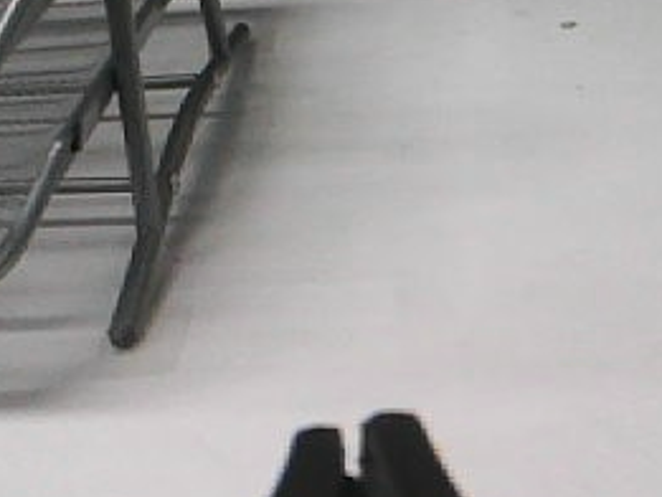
Prompt: Do you think the surface at (257,92) or the surface at (582,155) is closer to the camera?
Response: the surface at (582,155)

Prompt: Estimate the real-world distance between the surface at (257,92) and the surface at (234,201).
Response: 10.3 cm

Prompt: distance camera the surface at (188,282)
Response: 47.4 cm

Prompt: Which is nearer to us in this shot, the surface at (163,386) or the surface at (214,153)?
Response: the surface at (163,386)

Prompt: Let me know the depth of the surface at (234,201).
Response: 52.3 cm

Prompt: How far from the camera would you say the surface at (79,280) is?
Response: 48.3 cm

